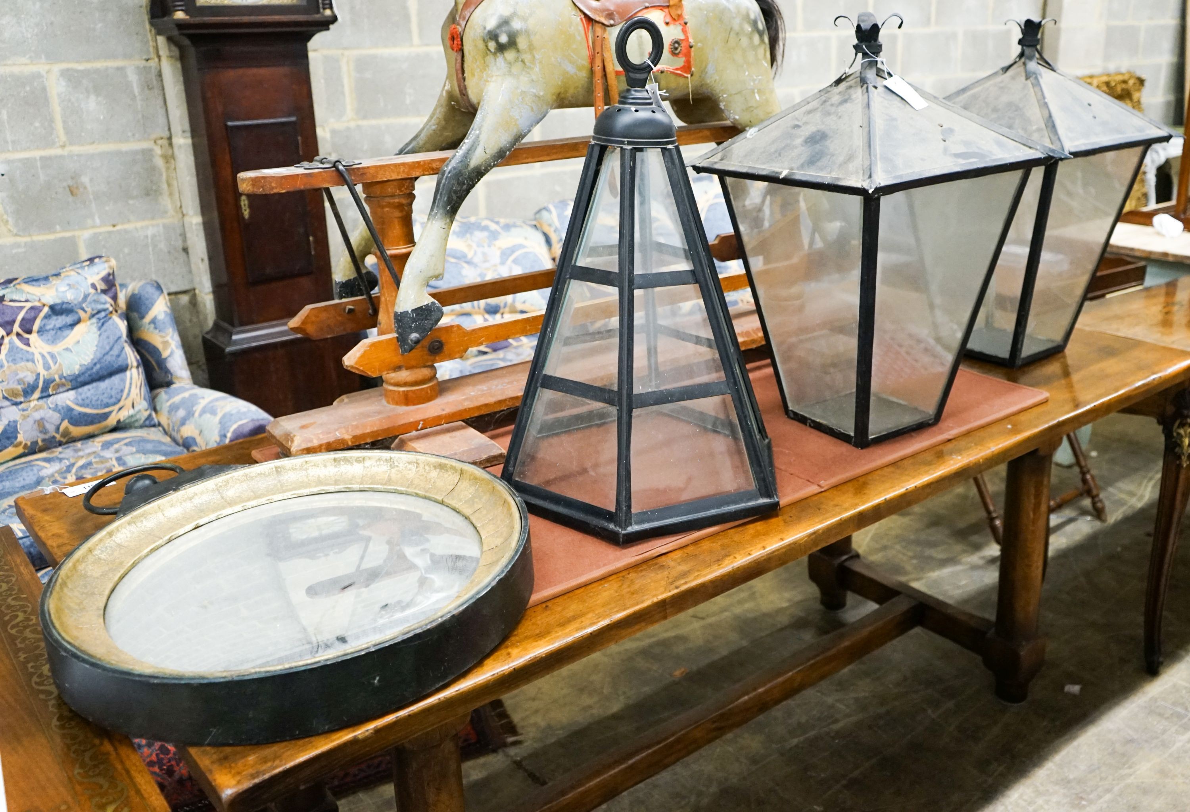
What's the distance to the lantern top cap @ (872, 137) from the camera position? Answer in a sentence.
It's 2.28m away.
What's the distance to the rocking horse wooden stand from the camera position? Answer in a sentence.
It's 2.62m away.
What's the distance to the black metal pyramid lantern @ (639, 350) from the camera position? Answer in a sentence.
It's 2.14m away.
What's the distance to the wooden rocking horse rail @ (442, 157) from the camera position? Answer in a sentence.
It's 2.54m away.
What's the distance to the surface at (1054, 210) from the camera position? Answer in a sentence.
It's 2.69m away.
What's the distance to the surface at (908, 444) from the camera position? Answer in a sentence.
It's 2.50m away.
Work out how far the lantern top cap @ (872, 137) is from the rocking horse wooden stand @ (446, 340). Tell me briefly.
Close to 0.81m.
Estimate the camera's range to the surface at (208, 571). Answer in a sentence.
It's roughly 2.04m from the lens.
